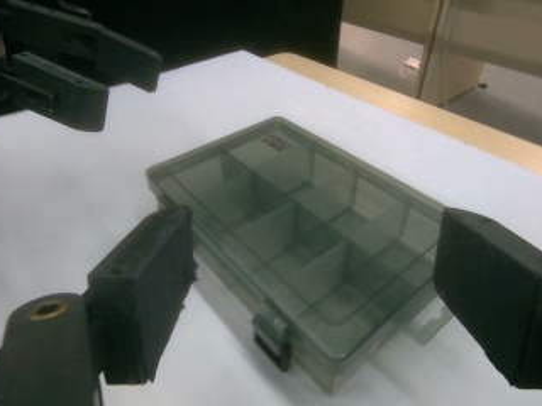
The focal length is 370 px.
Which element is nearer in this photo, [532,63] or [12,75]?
[12,75]

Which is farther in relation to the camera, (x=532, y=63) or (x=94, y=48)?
(x=532, y=63)

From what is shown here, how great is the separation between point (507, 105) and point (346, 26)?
1.712 metres

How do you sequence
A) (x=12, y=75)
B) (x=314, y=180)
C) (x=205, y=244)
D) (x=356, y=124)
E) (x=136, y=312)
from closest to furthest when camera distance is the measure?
(x=136, y=312), (x=12, y=75), (x=205, y=244), (x=314, y=180), (x=356, y=124)

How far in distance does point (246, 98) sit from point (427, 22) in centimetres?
160.1

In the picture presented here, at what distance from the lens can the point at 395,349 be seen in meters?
0.214

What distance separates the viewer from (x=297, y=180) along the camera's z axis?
323 millimetres

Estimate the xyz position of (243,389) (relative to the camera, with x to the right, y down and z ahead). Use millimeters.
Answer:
(-15, 102, 198)

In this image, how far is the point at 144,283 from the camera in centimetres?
6.8

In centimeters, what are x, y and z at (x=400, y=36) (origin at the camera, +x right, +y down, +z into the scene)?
(65.5, -84.3, 183.6)

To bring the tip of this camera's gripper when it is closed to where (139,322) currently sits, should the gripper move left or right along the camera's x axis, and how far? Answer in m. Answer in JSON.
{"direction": "left", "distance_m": 0.035}

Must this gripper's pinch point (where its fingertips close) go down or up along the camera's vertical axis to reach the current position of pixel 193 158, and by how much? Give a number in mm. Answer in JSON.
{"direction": "up", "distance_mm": 45}

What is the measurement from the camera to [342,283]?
246mm

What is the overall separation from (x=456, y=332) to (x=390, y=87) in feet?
7.360

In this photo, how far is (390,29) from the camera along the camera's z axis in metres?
1.861

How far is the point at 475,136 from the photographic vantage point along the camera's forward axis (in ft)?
1.432

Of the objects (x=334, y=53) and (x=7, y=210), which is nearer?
(x=7, y=210)

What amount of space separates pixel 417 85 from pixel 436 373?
1.921 m

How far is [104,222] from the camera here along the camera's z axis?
0.303 m

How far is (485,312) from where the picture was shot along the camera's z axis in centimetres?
7.6

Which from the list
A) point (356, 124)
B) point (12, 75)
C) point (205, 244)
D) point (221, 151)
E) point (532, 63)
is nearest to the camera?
point (12, 75)

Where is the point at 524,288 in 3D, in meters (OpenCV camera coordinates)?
(0.046, 0.016, 0.065)

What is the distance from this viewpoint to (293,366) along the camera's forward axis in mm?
207

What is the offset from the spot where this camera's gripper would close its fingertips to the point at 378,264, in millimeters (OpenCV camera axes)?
(51, 27, 99)

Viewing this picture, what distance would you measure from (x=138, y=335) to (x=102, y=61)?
212mm

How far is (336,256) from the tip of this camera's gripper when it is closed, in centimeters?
11.4

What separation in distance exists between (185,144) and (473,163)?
0.962ft
